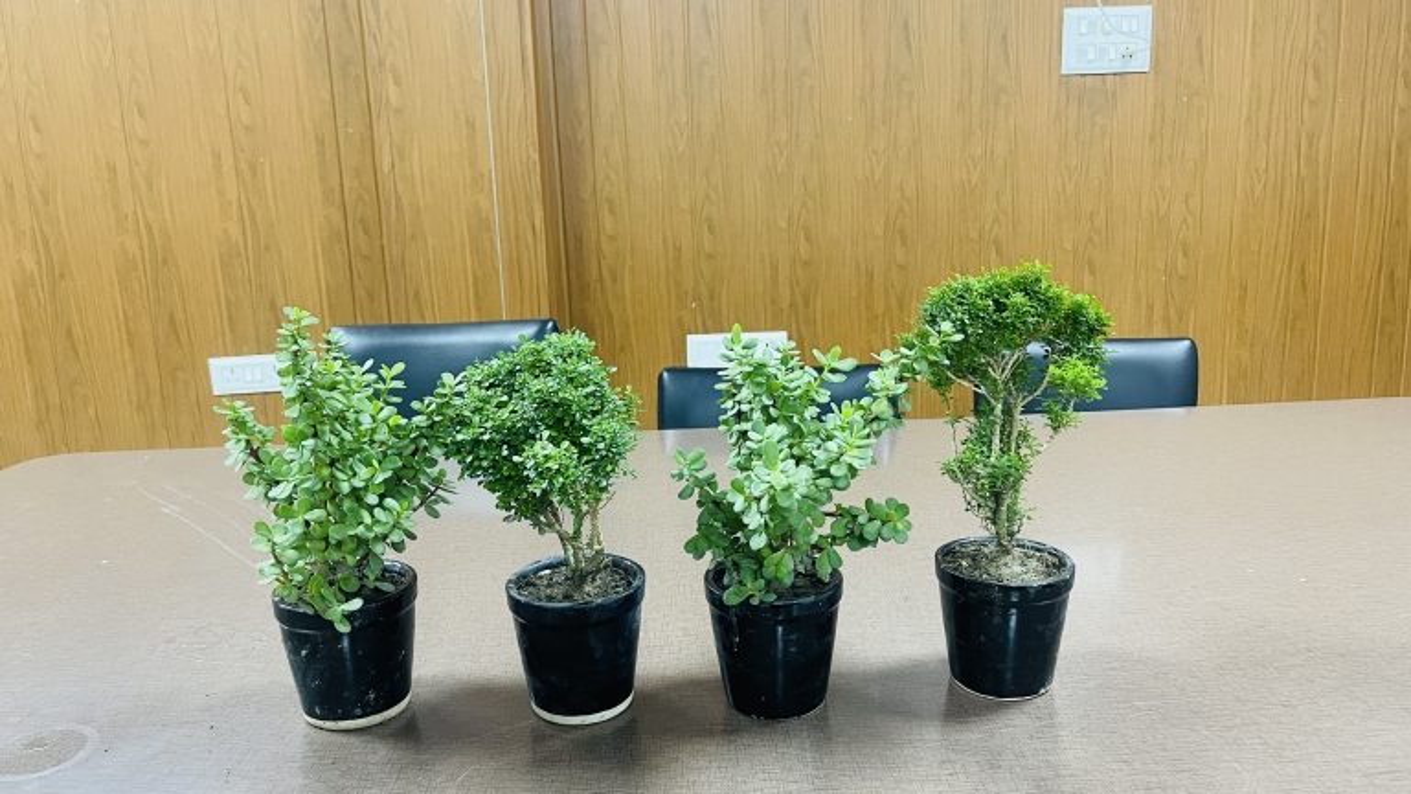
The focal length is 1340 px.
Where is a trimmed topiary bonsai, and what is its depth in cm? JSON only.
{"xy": [1000, 462], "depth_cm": 113.4}
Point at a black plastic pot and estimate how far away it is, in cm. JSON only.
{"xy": [355, 657], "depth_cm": 112.7}
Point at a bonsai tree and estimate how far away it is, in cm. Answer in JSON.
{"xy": [331, 473], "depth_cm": 108.5}
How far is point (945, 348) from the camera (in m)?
1.136
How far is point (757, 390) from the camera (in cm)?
112.2
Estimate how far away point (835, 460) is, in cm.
108.9
